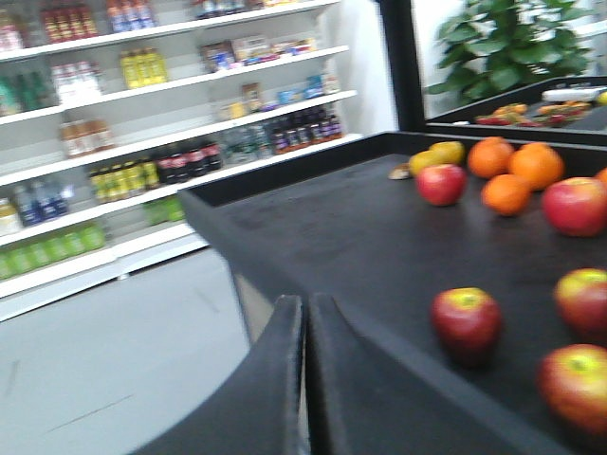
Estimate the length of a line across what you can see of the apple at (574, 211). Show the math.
Physical size ≈ 9.4 cm
Endpoints: (574, 177), (574, 235)
Apparent size = 235 - 177 = 58 px
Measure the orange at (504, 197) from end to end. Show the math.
Physical size ≈ 7.7 cm
Endpoints: (497, 212), (515, 175)
Apparent size = √((515 - 497)² + (212 - 175)²) = 41 px
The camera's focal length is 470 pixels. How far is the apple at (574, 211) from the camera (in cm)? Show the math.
Depth = focal length × physical size / apparent size = 470 × 9.4 / 58 = 76.2 cm
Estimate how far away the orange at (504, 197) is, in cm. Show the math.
Depth = focal length × physical size / apparent size = 470 × 7.7 / 41 = 88.3 cm
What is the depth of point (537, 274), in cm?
68.1
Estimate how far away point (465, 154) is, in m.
1.254
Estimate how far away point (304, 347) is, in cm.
10.5
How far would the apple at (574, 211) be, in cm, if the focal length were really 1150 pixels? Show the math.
Depth = focal length × physical size / apparent size = 1150 × 9.4 / 58 = 186.4 cm
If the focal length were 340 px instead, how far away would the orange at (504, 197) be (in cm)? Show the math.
Depth = focal length × physical size / apparent size = 340 × 7.7 / 41 = 63.9 cm
